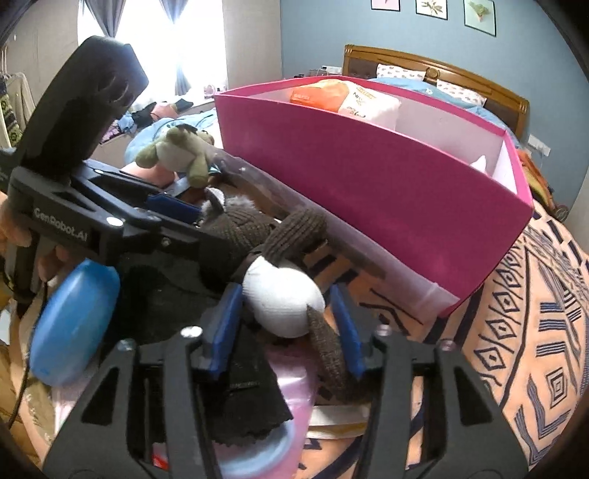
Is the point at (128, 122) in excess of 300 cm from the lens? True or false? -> False
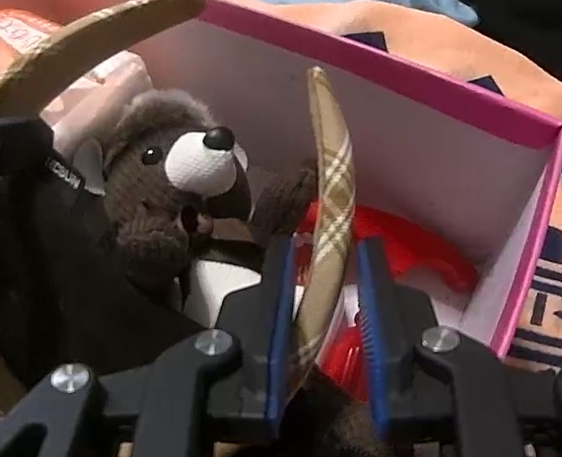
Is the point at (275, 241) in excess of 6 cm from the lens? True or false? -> True
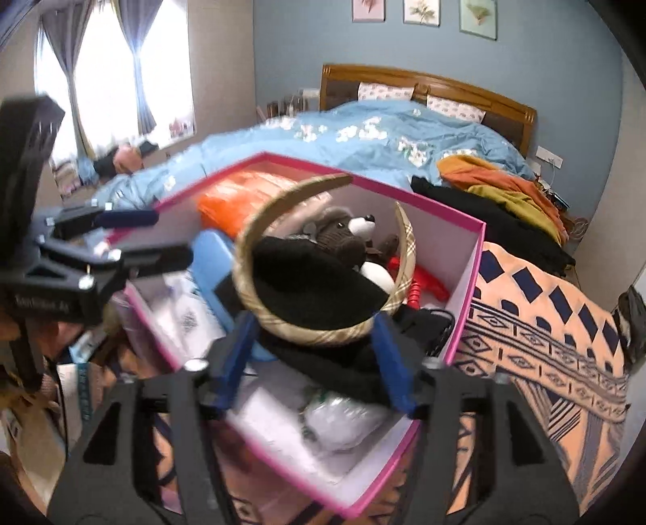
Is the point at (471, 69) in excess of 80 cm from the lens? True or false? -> True
